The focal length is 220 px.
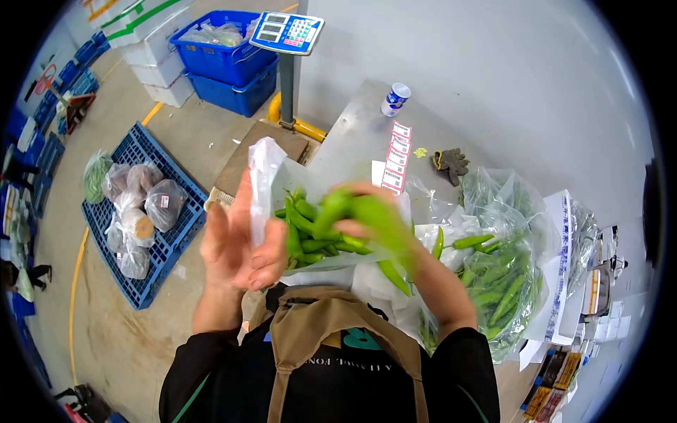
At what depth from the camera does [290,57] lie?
24.59 inches

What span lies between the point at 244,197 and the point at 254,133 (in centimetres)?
89.0

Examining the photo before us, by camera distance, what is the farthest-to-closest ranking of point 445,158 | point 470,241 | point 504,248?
point 445,158, point 470,241, point 504,248

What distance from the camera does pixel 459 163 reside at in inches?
27.22

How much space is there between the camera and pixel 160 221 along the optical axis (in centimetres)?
99.7

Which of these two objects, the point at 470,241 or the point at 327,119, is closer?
the point at 470,241

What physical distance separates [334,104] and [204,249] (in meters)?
1.181

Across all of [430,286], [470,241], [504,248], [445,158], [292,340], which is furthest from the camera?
[445,158]

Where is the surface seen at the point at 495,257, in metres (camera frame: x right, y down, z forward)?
(0.466, 0.121, 0.470)

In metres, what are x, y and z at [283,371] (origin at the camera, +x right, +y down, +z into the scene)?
(-0.046, 0.155, 0.169)

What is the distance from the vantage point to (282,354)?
0.196 m

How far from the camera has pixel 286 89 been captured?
76.2 centimetres

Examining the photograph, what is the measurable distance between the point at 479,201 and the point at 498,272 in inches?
10.73

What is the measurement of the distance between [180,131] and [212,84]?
48.8cm

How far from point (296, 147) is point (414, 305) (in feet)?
2.791

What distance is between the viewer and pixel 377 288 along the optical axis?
0.551 meters

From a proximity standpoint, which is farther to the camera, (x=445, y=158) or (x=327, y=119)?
(x=327, y=119)

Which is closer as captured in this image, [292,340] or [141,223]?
[292,340]

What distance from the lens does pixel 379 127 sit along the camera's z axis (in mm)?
696

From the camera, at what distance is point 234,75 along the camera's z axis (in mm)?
1029

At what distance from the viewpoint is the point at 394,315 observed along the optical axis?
21.45 inches

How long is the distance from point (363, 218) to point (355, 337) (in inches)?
6.16

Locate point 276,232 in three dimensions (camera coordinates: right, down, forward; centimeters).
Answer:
(-4.5, 1.6, 17.9)
